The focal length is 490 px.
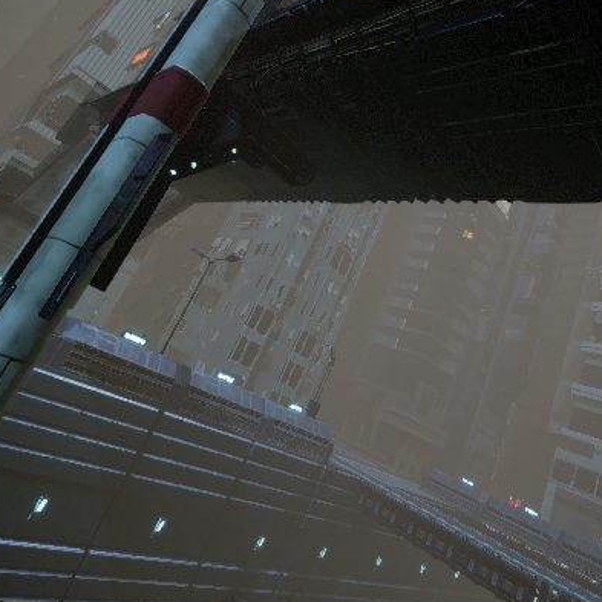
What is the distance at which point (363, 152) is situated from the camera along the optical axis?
10463mm

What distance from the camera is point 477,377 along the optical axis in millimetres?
66394

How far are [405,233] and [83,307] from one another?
151ft

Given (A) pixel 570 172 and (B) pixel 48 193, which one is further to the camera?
(B) pixel 48 193

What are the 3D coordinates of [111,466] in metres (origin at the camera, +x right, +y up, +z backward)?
(-8.05, -6.87, -23.41)

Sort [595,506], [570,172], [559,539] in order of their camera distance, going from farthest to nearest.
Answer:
[595,506]
[559,539]
[570,172]

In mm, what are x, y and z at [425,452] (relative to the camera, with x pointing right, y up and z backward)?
(15992, -18616, -64322)

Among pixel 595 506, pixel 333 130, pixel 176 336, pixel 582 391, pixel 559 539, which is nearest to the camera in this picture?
pixel 333 130

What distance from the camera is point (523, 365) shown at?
67.6m

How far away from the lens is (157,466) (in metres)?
24.7

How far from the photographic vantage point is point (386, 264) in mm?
69651

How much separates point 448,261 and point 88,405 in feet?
175

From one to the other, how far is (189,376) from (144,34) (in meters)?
30.0

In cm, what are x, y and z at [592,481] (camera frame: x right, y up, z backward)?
(3504, -2121, -5952)

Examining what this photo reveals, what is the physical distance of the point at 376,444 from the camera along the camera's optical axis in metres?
61.7

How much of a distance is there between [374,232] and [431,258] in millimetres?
16857

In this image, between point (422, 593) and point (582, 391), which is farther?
point (582, 391)

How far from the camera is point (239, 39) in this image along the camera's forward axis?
9230 millimetres

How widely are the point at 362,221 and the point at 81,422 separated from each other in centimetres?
3516

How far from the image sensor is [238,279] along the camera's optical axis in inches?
1853

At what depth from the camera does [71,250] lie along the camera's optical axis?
26.4 feet

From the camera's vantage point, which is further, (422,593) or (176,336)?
(176,336)

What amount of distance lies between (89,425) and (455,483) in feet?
110
